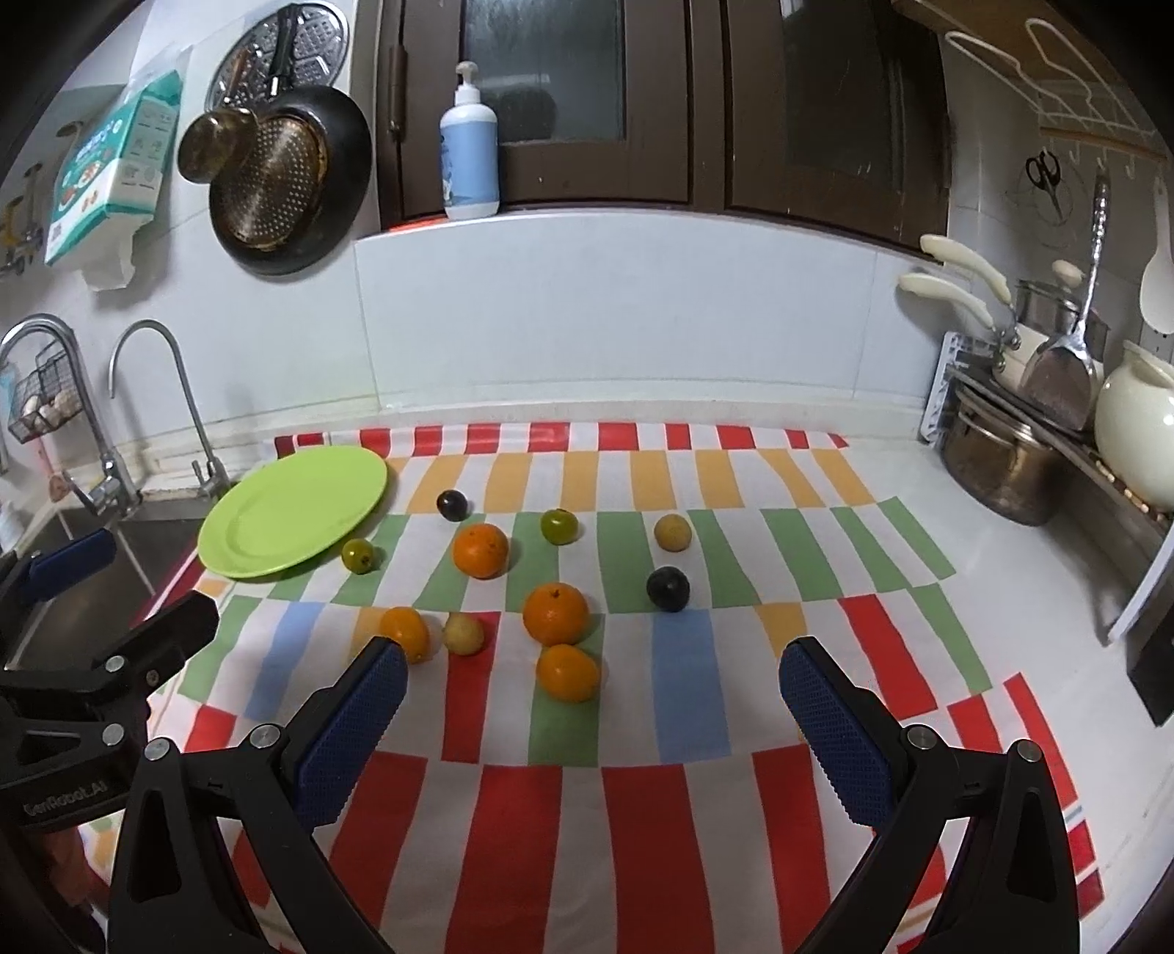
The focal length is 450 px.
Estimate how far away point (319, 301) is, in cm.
40.9
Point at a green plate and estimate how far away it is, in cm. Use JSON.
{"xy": [303, 501], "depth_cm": 40.2}
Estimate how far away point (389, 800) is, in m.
0.181
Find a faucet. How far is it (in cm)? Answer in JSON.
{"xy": [213, 485], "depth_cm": 40.9}
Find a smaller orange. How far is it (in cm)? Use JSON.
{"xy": [401, 624], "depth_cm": 25.3}
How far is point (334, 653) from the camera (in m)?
0.259
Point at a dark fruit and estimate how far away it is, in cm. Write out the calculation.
Pixel: (666, 584)
Edges: (668, 566), (668, 611)
Apparent span = 611 - 566 = 45 px
True span: about 3.0 cm
Distance = focal length * true span / apparent span = 450 * 3.0 / 45 = 30.0 cm
